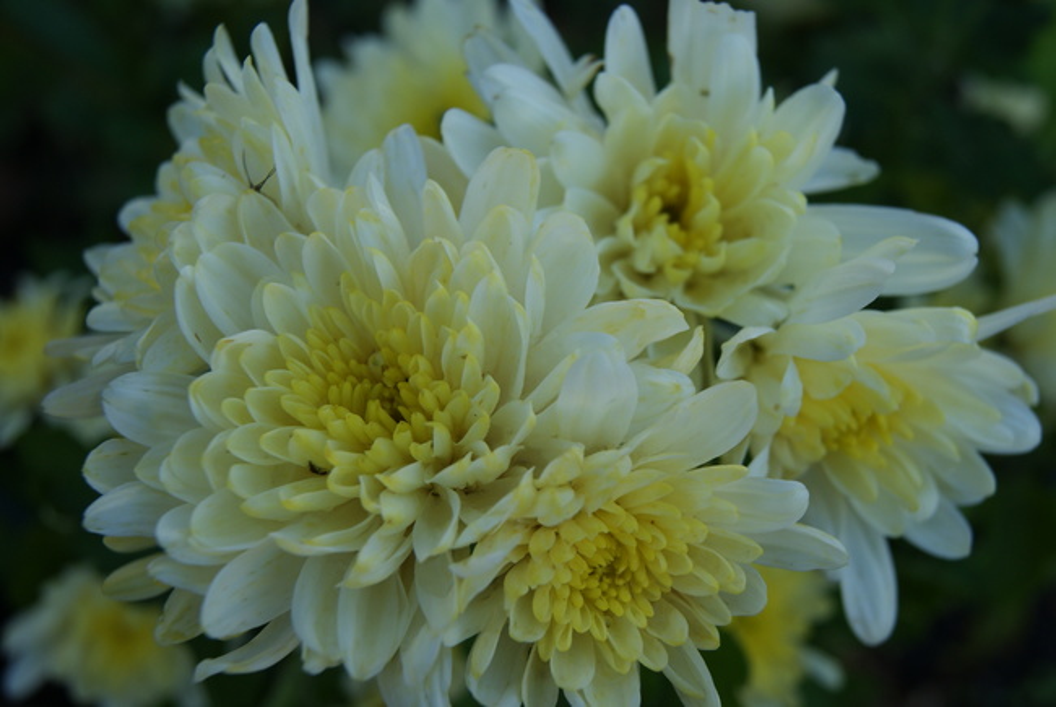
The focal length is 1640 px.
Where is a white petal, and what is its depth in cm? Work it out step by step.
Location: (920, 262)
Edges: (808, 208), (972, 268)
Size in the image = sqrt((972 - 808)**2 + (268 - 208)**2) = 175 px
Physical size ~ 2.0 cm
Depth = focal length * physical size / size in the image = 1640 * 2.0 / 175 = 18.7 cm
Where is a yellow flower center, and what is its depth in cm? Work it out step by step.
Location: (371, 395)
Edges: (208, 405), (494, 382)
Size in the image = sqrt((494 - 208)**2 + (405 - 382)**2) = 287 px
Physical size ~ 3.0 cm
Depth = focal length * physical size / size in the image = 1640 * 3.0 / 287 = 17.1 cm
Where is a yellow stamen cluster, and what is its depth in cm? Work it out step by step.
Location: (606, 572)
Edges: (510, 628), (702, 522)
Size in the image = sqrt((702 - 510)**2 + (628 - 522)**2) = 219 px
Physical size ~ 2.3 cm
Depth = focal length * physical size / size in the image = 1640 * 2.3 / 219 = 17.2 cm
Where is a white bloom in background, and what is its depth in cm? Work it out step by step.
Location: (882, 431)
Edges: (830, 301), (938, 555)
Size in the image = sqrt((938 - 830)**2 + (555 - 301)**2) = 276 px
Physical size ~ 3.3 cm
Depth = focal length * physical size / size in the image = 1640 * 3.3 / 276 = 19.6 cm
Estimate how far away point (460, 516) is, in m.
0.168
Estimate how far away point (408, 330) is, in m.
0.176
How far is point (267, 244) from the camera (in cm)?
18.1
